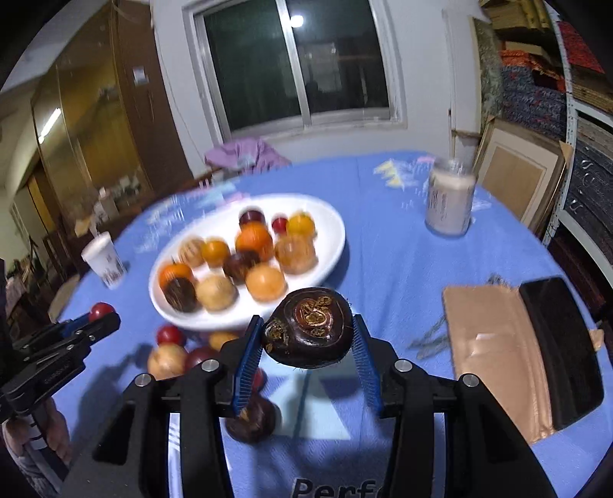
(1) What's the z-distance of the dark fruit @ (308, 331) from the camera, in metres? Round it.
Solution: 0.10 metres
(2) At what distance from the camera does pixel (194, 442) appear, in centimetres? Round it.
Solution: 4 centimetres
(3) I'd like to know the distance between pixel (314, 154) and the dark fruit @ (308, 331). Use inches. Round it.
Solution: 54 inches
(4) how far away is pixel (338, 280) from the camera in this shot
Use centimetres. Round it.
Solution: 25 centimetres
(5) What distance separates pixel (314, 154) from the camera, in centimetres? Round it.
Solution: 130 centimetres
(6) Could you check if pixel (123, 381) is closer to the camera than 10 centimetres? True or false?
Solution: False
